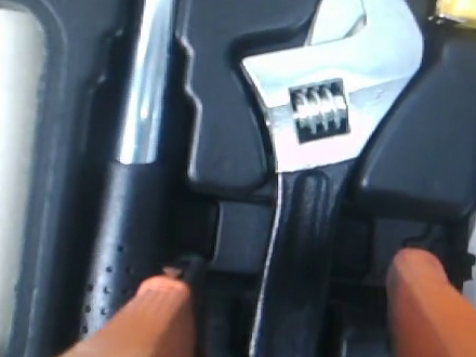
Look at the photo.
If someone said the adjustable wrench located at (332, 98) is to the right of the black grip located at (123, 223) in this photo, would they be wrong? Answer in JSON. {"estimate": "no"}
When a scanner sweeps this picture from top to bottom, does it reach the black grip located at (123, 223) later than the adjustable wrench located at (332, 98)? Answer in JSON. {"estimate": "yes"}
Which half of the frame is the worse place to drop a tool that must not touch the black grip located at (123, 223), right or left? Answer in JSON. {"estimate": "left"}
